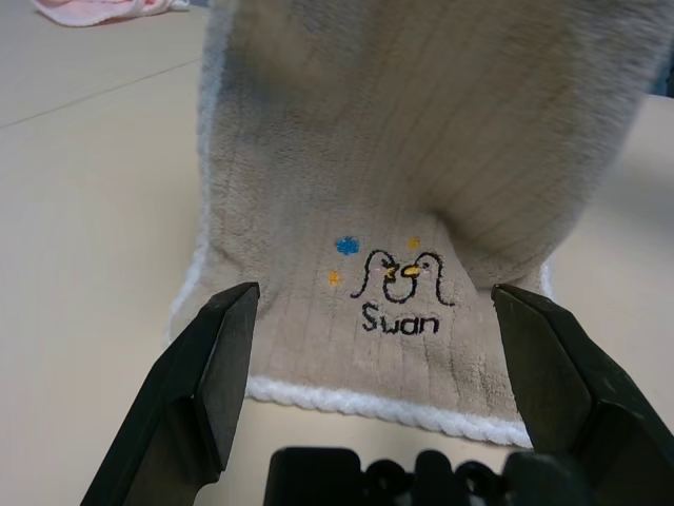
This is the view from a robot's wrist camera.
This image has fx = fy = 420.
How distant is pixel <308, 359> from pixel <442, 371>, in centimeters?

6.4 centimeters

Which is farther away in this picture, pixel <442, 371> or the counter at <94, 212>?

the counter at <94, 212>

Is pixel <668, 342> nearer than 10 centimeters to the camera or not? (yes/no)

no

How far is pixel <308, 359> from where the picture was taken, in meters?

0.192 meters

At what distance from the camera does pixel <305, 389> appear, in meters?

0.180 meters

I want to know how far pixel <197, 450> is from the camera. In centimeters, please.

8.0 centimeters

